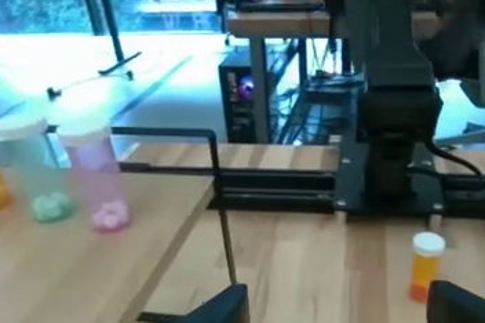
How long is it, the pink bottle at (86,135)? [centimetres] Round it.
close to 6 cm
